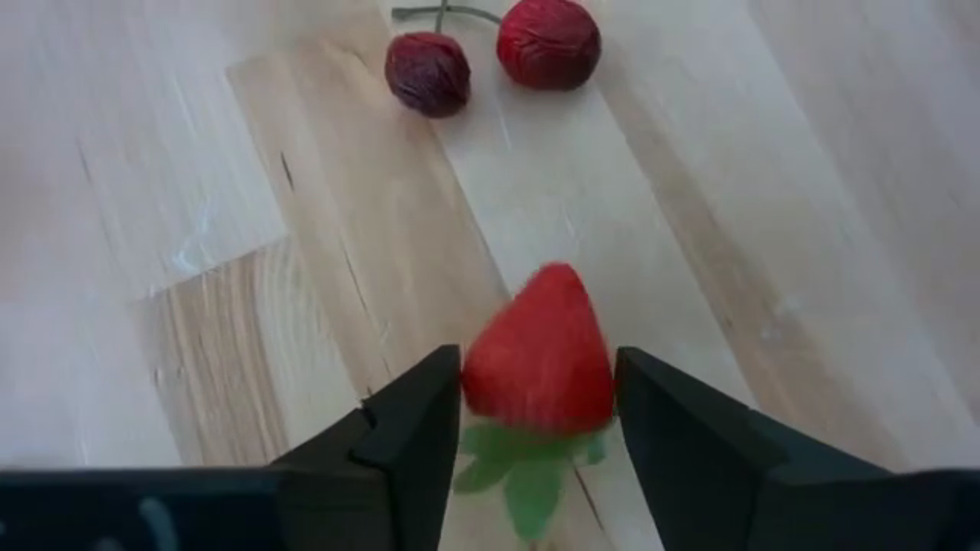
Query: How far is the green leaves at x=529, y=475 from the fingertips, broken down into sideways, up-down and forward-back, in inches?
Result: left: 0.1; down: 1.1; back: 0.1
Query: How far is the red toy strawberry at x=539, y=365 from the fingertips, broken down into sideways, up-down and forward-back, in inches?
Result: left: 0.0; up: 0.1; back: 0.2
